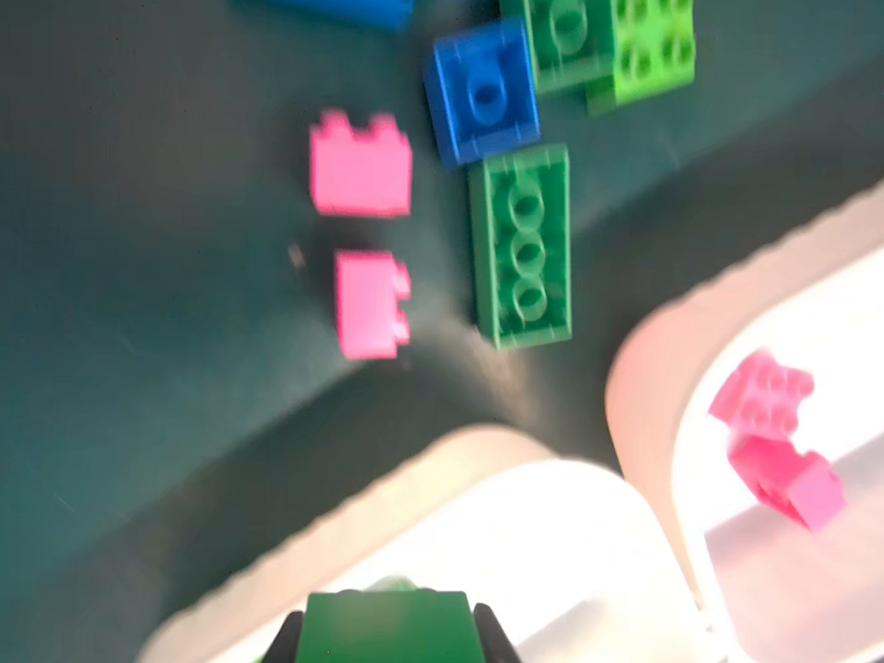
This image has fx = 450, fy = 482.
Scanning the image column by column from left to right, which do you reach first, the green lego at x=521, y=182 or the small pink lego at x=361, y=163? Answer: the small pink lego
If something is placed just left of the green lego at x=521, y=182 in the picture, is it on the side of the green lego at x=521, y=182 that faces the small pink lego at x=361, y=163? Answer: yes
